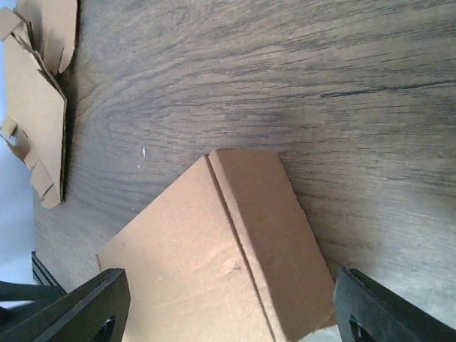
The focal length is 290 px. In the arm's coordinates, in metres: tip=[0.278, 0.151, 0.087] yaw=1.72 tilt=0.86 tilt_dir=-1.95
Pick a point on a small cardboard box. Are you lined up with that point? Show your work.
Small cardboard box: at (222, 261)
Going straight down, the gripper lands at: (340, 242)
Error right in the picture ~ -0.033 m
Error up in the picture ~ -0.005 m
Picture right, in the arm's axes = (cos(yaw), sin(yaw)) = (cos(1.72), sin(1.72)) = (-0.149, 0.989)
Picture up, in the arm's axes = (-sin(yaw), cos(yaw)) = (-0.989, -0.149)
Move = error right * picture right + error up * picture up = -0.033 * (-0.149, 0.989) + (-0.005) * (-0.989, -0.149) = (0.010, -0.032) m
Goal = tip + move = (0.278, 0.151) + (0.010, -0.032) = (0.288, 0.119) m
Distance to move = sqrt(0.010**2 + (-0.032)**2) = 0.034 m
Lined up (within 0.02 m)? 0.034 >= 0.02, so no
